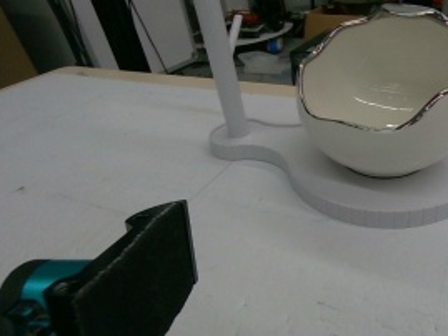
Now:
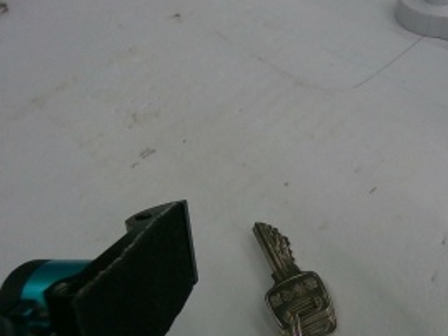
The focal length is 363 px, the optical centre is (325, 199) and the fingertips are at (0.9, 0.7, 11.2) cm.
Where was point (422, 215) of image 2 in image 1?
[228, 289]
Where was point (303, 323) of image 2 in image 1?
out of view
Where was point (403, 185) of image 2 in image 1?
[214, 271]
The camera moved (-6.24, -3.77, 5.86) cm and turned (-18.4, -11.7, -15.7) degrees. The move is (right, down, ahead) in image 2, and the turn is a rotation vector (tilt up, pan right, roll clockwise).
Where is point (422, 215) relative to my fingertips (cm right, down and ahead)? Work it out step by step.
Match in image 1: (228, 289)
Lens distortion: small
Corrected for the turn = (228, 289) rotated by (18.4, 11.7, 15.7) degrees = (301, 152)
Parallax in x = 301 - 422 = -121 px
Pixels from centre = 301 - 325 = -24 px
Depth = (focal length * move right - pixels from centre * move ahead) / parallax = (363 * (-6.24) - (-24) * 5.86) / (-121) = (-2265.12 - (-140.64)) / (-121) = -2124.48 / (-121) = 17.6 cm
Right of the camera = (x - centre x) * depth / focal length = (422 - 325) * 17.6 / 363 = 4.7 cm
Down from the camera = (y - centre y) * depth / focal length = (215 - 199) * 17.6 / 363 = 0.8 cm
From the fingertips = (right, down, depth) - fingertips = (4.7, 0.8, 17.6) - (0.9, 0.7, 11.2) = (3.8, 0.1, 6.4) cm
Between the fingers? no
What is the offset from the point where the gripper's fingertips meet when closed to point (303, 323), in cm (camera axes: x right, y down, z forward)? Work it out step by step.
Match in image 1: out of view, so can't triangulate
Estimated depth ~ 14.1 cm
Right of the camera = (x - centre x) * depth / focal length = (303 - 325) * 14.1 / 363 = -0.9 cm
Down from the camera = (y - centre y) * depth / focal length = (323 - 199) * 14.1 / 363 = 4.8 cm
From the fingertips = (right, down, depth) - fingertips = (-0.9, 4.8, 14.1) - (0.9, 0.7, 11.2) = (-1.8, 4.1, 2.9) cm
Between the fingers? no
